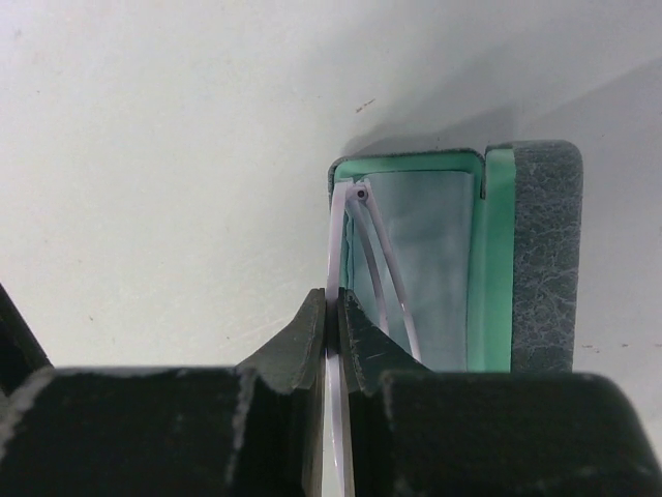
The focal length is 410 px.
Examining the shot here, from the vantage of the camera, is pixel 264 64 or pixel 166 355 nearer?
pixel 264 64

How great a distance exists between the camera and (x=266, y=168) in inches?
7.76

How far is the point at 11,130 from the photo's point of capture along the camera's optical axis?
211mm

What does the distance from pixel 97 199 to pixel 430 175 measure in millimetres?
173

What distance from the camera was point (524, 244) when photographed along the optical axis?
10.9 centimetres

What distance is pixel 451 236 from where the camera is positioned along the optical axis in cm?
17.8

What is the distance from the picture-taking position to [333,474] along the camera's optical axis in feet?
0.753

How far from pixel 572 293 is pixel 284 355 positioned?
3.14 inches

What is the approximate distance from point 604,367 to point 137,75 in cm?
26.9

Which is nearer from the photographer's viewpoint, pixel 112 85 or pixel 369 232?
pixel 369 232

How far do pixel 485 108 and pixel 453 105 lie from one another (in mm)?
14

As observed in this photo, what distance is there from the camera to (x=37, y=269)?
9.03 inches

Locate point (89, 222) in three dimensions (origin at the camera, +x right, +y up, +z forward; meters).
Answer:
(-0.134, 0.016, 0.218)

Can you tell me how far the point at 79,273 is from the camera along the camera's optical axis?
22.6 cm

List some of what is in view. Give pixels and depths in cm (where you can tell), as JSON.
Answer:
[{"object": "sunglasses", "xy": [332, 254]}, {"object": "pale worktop", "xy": [155, 155], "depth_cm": 20.4}, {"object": "open case", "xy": [543, 260], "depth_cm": 10.9}]

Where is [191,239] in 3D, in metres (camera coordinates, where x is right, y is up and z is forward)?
(-0.075, 0.007, 0.211)

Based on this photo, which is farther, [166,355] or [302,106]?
[166,355]

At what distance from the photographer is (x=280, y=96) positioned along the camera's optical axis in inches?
7.42
